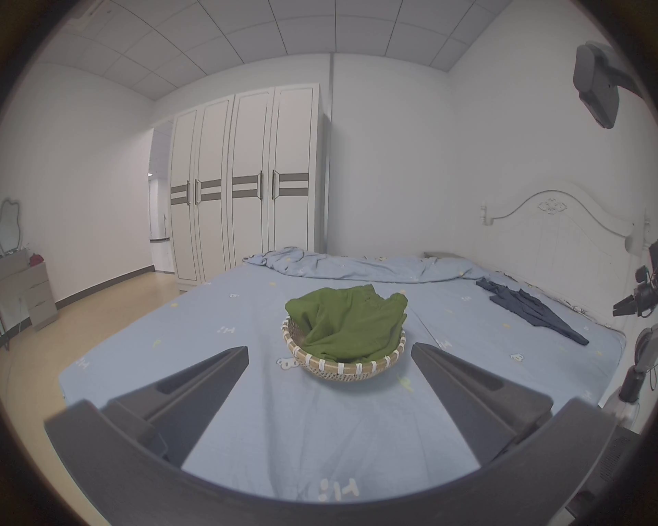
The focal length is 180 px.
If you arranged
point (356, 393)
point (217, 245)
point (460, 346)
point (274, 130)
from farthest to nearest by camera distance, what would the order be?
point (217, 245), point (274, 130), point (460, 346), point (356, 393)

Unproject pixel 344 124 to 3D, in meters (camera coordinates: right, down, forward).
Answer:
(0.170, -1.515, 1.631)

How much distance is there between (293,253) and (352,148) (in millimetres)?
1385

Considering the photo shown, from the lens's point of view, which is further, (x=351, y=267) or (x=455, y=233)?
(x=455, y=233)

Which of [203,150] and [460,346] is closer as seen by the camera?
[460,346]

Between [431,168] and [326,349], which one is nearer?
[326,349]

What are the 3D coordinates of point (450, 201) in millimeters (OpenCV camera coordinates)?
(1419, -713, 1750)

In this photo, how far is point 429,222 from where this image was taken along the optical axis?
1825 millimetres

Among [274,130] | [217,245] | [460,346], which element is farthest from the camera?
[217,245]

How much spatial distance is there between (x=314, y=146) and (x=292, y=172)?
277 millimetres

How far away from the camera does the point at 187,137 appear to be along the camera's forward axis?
1.222 meters

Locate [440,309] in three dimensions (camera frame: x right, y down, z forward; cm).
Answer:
(43.6, 18.2, 61.0)

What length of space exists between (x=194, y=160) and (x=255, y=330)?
71.13 inches

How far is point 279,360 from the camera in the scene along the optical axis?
35.8 centimetres

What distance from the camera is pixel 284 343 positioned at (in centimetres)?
41.4

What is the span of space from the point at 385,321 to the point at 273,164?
1.451 meters

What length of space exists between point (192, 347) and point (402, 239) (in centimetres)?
199.9

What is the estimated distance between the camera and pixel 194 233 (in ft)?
4.860

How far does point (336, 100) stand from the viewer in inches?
61.18

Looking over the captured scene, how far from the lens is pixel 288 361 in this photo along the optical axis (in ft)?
1.165

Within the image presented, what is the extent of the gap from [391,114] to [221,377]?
2400 millimetres

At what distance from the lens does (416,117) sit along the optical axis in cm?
153.9

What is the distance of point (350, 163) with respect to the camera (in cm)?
174.2
